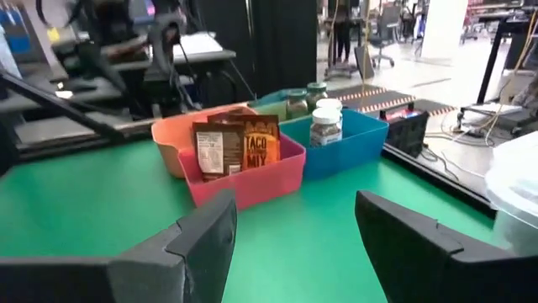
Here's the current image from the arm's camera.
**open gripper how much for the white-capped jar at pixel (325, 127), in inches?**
2.0 in

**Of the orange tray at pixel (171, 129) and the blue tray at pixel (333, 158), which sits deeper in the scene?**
the orange tray

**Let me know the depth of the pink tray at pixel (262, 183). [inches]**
15.9 in

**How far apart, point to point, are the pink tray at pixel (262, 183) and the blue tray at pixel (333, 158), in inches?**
5.3 in

